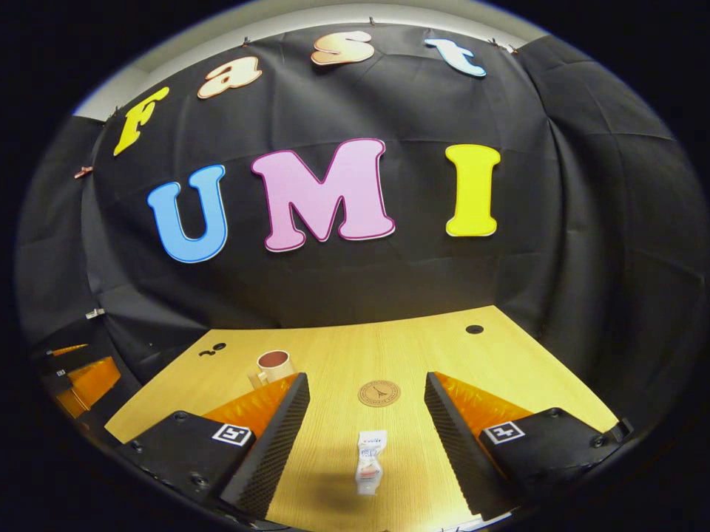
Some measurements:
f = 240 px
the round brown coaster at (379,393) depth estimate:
43.0 cm.
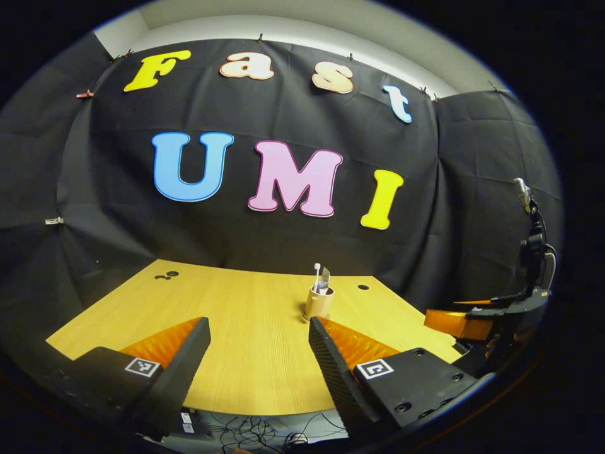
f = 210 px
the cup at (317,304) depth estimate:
55.3 cm.
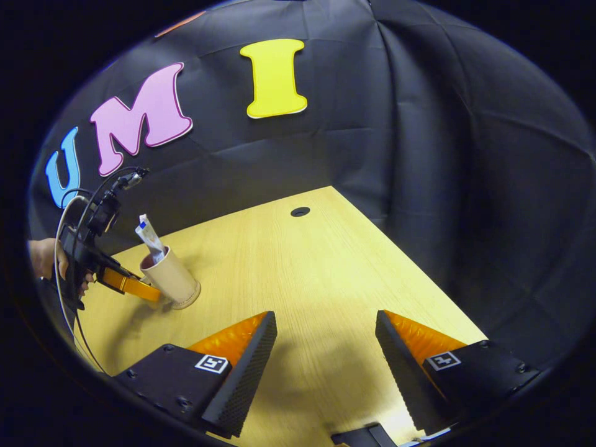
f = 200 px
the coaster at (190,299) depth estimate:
31.4 cm.
